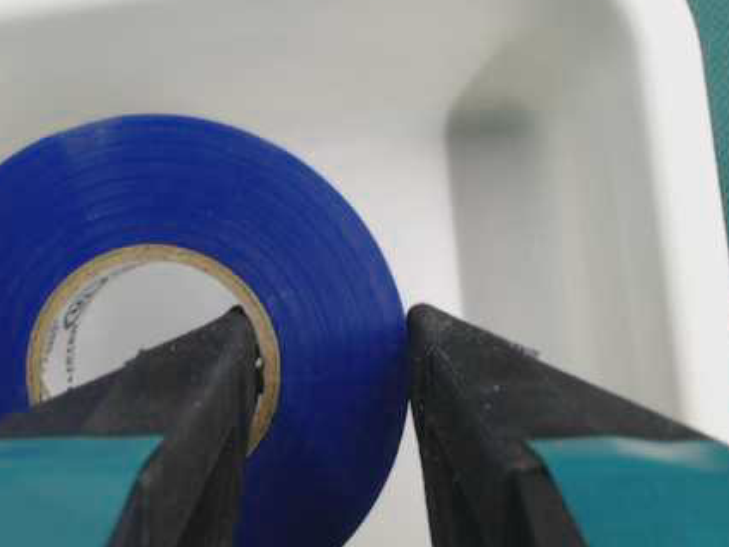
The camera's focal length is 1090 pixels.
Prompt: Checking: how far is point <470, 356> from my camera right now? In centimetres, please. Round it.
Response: 13

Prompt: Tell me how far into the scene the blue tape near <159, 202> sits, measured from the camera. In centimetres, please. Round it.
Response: 14

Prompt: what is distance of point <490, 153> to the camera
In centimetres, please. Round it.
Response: 20

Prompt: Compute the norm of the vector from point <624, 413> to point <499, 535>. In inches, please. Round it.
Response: 1

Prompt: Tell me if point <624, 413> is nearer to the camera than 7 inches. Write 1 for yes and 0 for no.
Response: 1

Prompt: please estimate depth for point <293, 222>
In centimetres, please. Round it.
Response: 14

